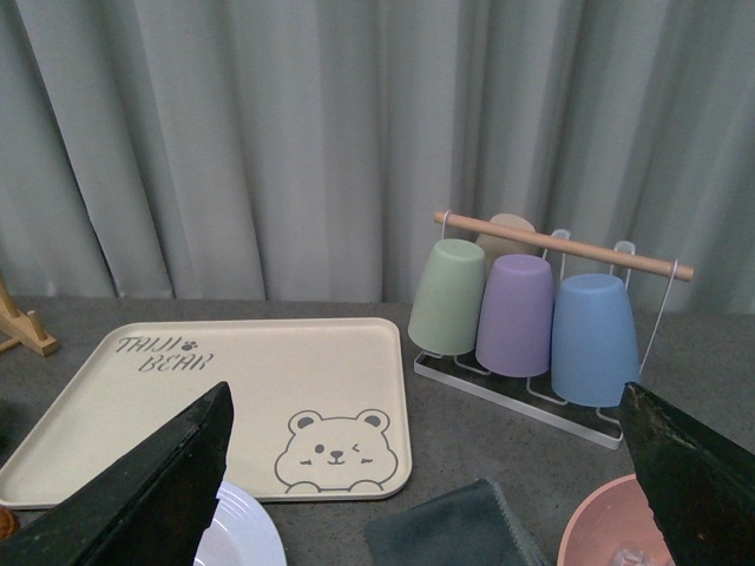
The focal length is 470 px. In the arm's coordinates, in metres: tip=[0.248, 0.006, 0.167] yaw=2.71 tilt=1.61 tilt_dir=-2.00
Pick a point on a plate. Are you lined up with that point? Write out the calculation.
Plate: at (242, 537)
Where the gripper would land if lowered vertically: below the picture
Offset right in the picture: about -0.121 m
Offset up in the picture: about 0.148 m
Picture right, in the arm's axes = (cos(yaw), sin(yaw)) = (cos(2.71), sin(2.71)) = (-0.908, 0.418)
Picture up, in the arm's axes = (-sin(yaw), cos(yaw)) = (-0.418, -0.908)
Move = offset right * picture right + offset up * picture up = -0.121 * (-0.908, 0.418) + 0.148 * (-0.418, -0.908) = (0.048, -0.185) m
Target = tip + move = (0.248, 0.006) + (0.048, -0.185) = (0.296, -0.179) m
Distance to move = sqrt(0.048^2 + (-0.185)^2) = 0.191 m
Lined up (within 0.02 m)? 0.191 >= 0.02, so no
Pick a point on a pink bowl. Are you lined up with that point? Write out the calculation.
Pink bowl: at (598, 521)
Where the gripper would land if lowered vertically: below the picture
Offset right in the picture: about 0.134 m
Offset up in the picture: about 0.128 m
Picture right, in the arm's axes = (cos(yaw), sin(yaw)) = (cos(2.71), sin(2.71)) = (-0.908, 0.418)
Picture up, in the arm's axes = (-sin(yaw), cos(yaw)) = (-0.418, -0.908)
Move = offset right * picture right + offset up * picture up = 0.134 * (-0.908, 0.418) + 0.128 * (-0.418, -0.908) = (-0.175, -0.060) m
Target = tip + move = (0.248, 0.006) + (-0.175, -0.060) = (0.073, -0.054) m
Distance to move = sqrt((-0.175)^2 + (-0.060)^2) = 0.185 m
Lined up (within 0.02 m)? 0.185 >= 0.02, so no
